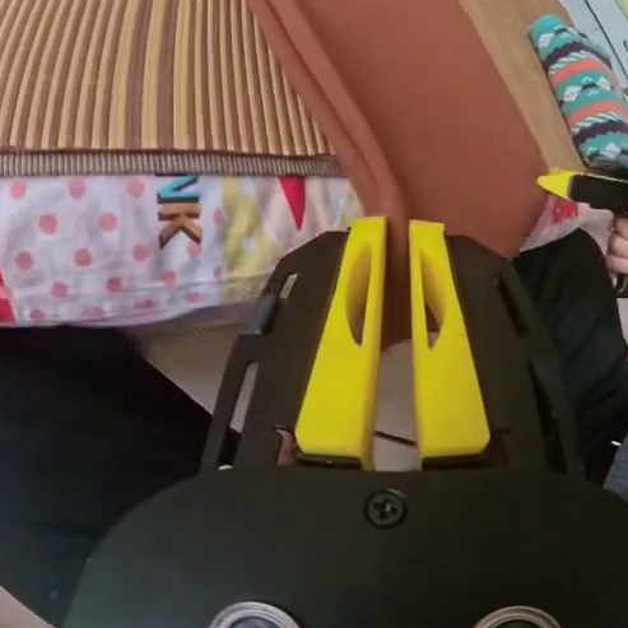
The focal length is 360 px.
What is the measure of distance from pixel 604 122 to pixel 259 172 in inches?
31.51

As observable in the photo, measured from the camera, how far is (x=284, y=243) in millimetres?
254

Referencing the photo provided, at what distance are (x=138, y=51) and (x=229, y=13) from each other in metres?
0.091

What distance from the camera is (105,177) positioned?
7.40 inches

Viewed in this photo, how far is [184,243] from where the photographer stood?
0.225m

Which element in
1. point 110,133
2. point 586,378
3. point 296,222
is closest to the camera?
point 110,133

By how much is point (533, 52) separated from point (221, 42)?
82.1cm

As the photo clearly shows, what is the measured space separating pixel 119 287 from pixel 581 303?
27.02 inches

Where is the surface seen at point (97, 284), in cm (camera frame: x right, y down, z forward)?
(-13.5, -1.1, 20.7)

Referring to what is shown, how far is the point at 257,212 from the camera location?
24.0 cm

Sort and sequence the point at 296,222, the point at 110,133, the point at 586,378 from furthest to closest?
the point at 586,378 > the point at 296,222 > the point at 110,133

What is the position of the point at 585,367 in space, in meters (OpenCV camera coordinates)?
(0.441, 0.115, 0.491)

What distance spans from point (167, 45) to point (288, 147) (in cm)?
12.0

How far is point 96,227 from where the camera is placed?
0.632ft

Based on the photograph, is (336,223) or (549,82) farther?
(549,82)

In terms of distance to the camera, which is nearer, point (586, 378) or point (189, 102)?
point (189, 102)

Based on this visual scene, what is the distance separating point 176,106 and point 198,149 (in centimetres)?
3.5

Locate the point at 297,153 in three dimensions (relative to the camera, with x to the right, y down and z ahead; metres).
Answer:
(-0.016, -0.114, 0.245)

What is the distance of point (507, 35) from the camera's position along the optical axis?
0.531m

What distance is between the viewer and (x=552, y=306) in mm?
558

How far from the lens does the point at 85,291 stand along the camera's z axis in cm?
20.5

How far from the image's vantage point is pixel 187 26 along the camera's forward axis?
0.210 meters
